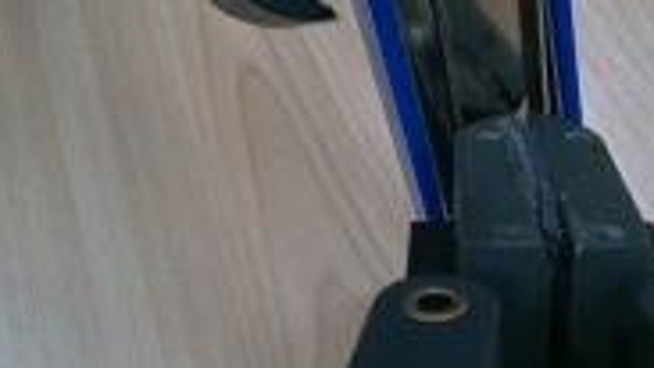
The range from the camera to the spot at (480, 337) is 7 centimeters.
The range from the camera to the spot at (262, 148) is 19 centimeters.
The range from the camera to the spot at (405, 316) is 7 centimeters.
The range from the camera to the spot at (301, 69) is 19 centimeters.
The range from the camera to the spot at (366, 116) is 19 centimeters.
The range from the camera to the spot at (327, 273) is 17 centimeters.
